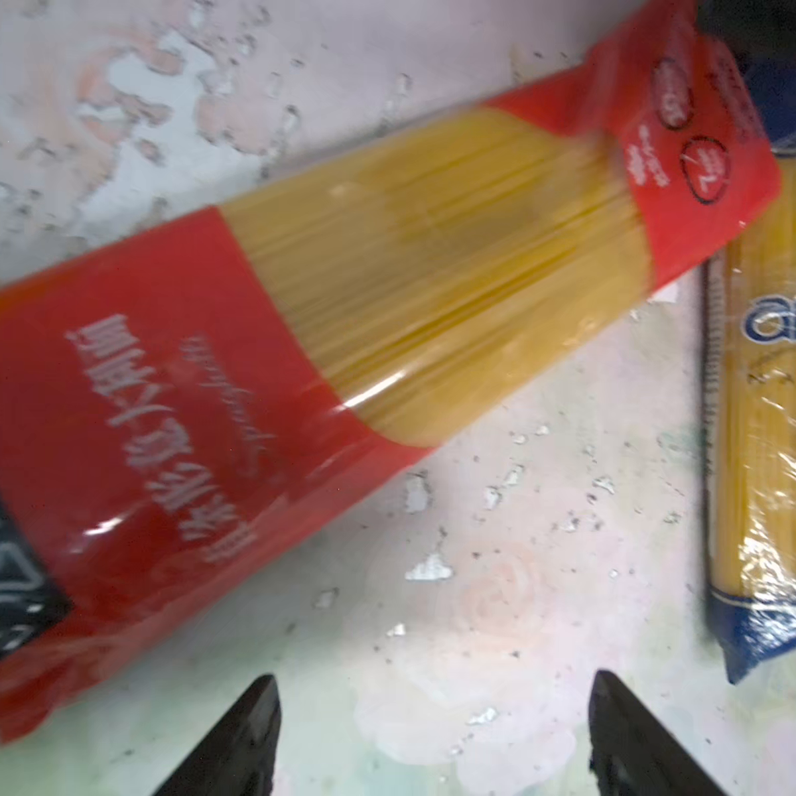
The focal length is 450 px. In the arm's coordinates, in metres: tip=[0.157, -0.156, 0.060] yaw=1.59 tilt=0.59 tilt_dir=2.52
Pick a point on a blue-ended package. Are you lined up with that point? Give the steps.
Blue-ended package: at (791, 542)
Where the gripper would land: (374, 594)
Offset right in the image ≈ 0.153 m
Offset up in the image ≈ 0.009 m
Image right, in the arm's axes = (cos(yaw), sin(yaw)) = (cos(1.59), sin(1.59)) = (-0.019, 1.000)
Image up, in the arm's axes = (-sin(yaw), cos(yaw)) = (-1.000, -0.019)
Move = offset right × image right + offset up × image up = 0.153 × (-0.019, 1.000) + 0.009 × (-1.000, -0.019) = (-0.012, 0.153) m
Goal = tip + move = (0.157, -0.156) + (-0.012, 0.153) = (0.145, -0.003) m
Distance to move = √((-0.012)² + 0.153²) = 0.153 m
Lined up (within 0.02 m)? 0.153 ≥ 0.02, so no
